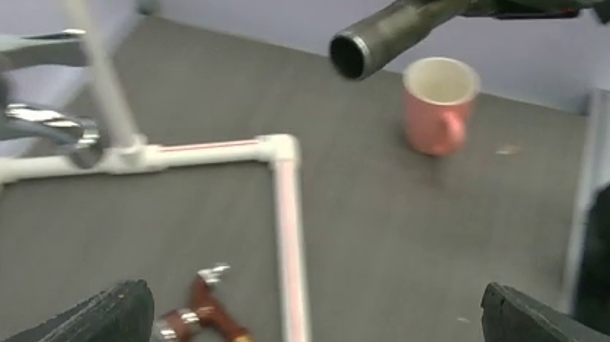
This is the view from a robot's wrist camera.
Counting the red-brown faucet and the pink mug, how many lie further left in the image than the pink mug: one or none? one
Would moving the gripper leftward in the image take it from the pink mug toward the red-brown faucet? yes
